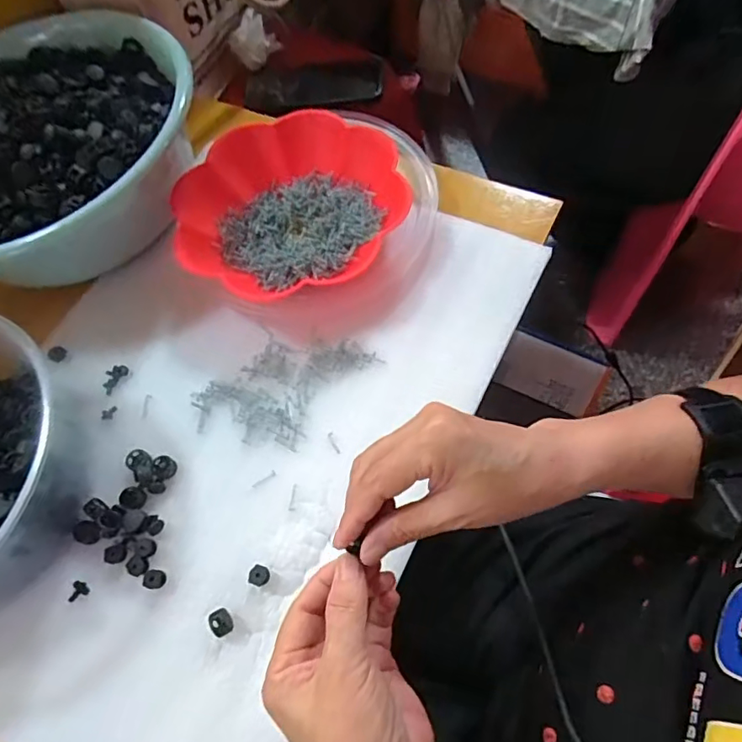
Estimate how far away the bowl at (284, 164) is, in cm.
47.8
